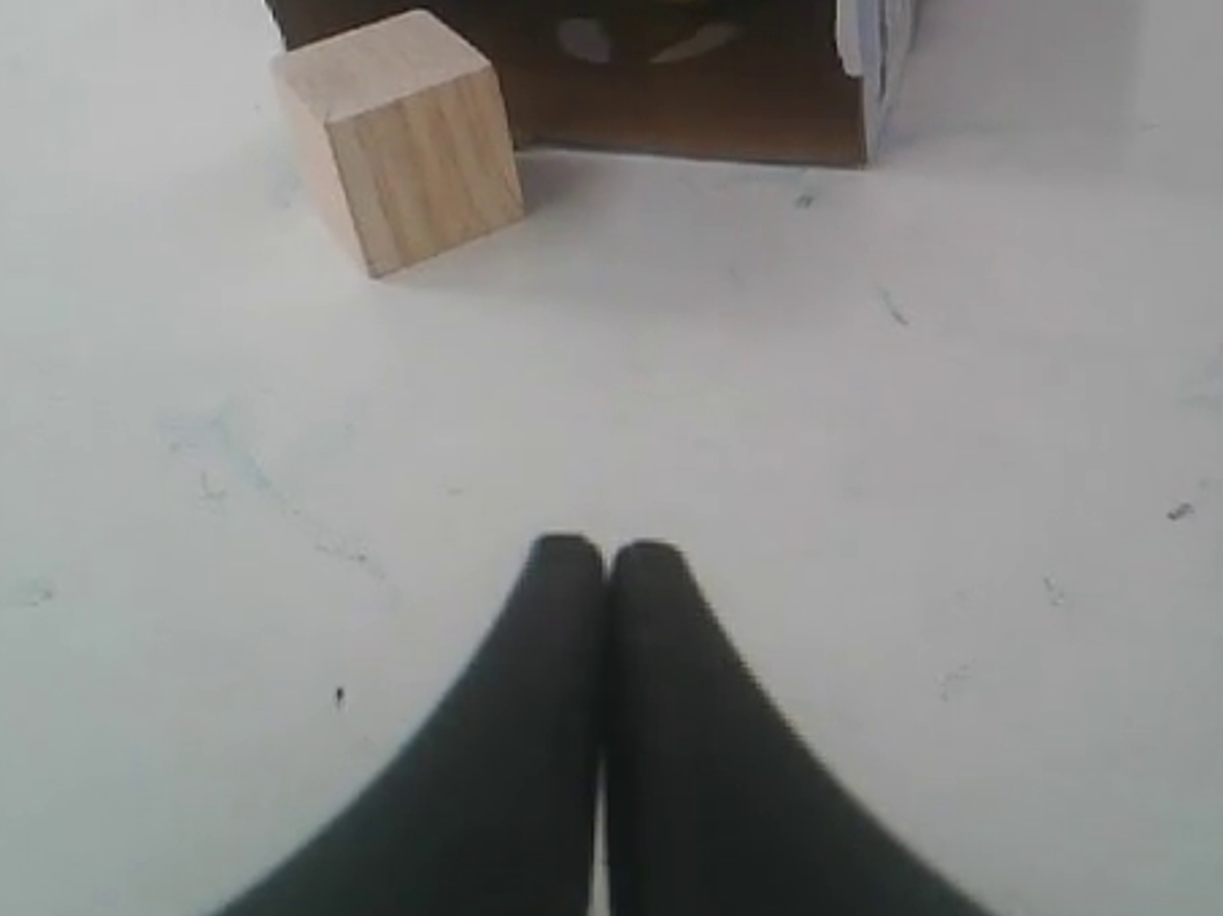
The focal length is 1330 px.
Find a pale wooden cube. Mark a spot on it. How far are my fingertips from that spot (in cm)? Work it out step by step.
Where the fingertips would meet: at (600, 641), depth ≈ 12.0 cm
Pale wooden cube: at (398, 114), depth ≈ 42.6 cm
Forward = object depth - fingertip depth = 42.6 - 12.0 = 30.6 cm
Right of the fingertips ≈ -6.6 cm
Down from the fingertips ≈ -8.7 cm
Total distance = √(forward² + right² + down²) = √(30.6² + (-6.6)² + (-8.7)²) = 32.5 cm
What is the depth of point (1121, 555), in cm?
31.7
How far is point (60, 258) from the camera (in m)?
0.49
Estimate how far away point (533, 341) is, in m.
0.41
